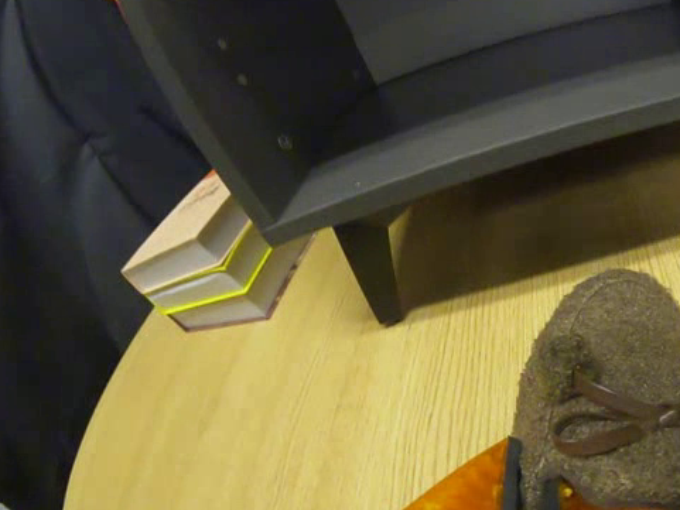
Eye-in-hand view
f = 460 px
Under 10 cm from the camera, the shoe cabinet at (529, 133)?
no
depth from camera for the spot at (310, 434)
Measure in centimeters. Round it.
28 cm
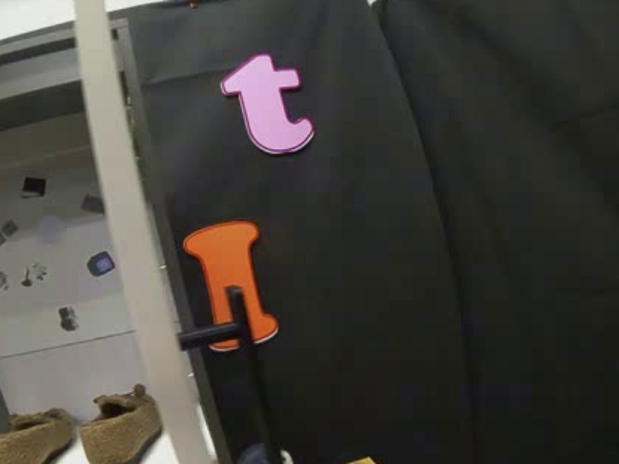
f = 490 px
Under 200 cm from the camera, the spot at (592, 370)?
yes
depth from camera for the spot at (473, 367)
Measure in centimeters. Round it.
119 cm
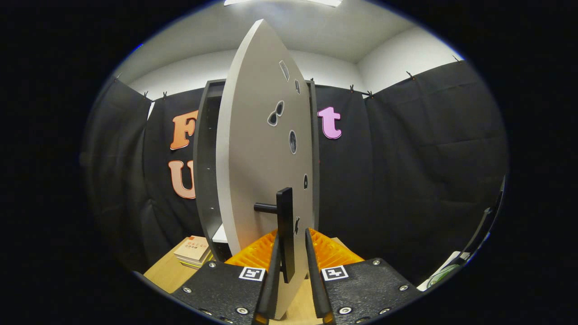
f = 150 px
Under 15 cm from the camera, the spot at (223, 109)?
yes
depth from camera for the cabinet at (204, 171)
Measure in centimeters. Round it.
40 cm
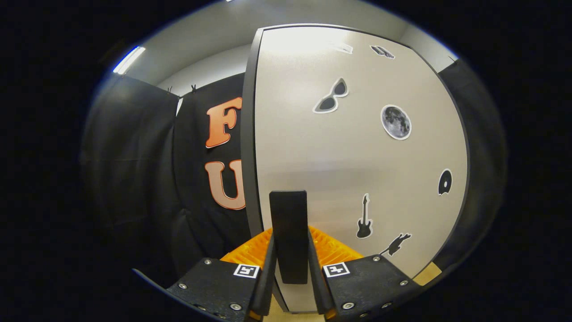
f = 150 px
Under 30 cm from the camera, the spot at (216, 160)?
no
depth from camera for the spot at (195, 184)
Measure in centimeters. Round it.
75 cm
